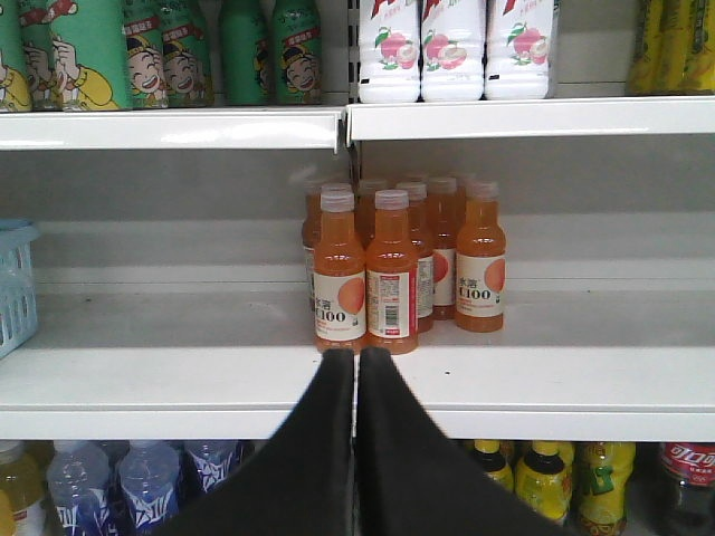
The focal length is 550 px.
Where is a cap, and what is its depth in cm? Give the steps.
Location: (388, 200)
Endpoints: (375, 199), (408, 199)
Span in pixels = 408 - 375 = 33 px
Physical span ~ 3.8 cm
Distance from the camera = focal length * physical span / span in pixels = 550 * 3.8 / 33 = 63.3 cm
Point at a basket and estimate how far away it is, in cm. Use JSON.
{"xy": [18, 307], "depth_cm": 70.0}
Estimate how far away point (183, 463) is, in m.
0.739
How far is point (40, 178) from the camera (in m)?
0.865
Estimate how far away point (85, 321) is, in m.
0.795
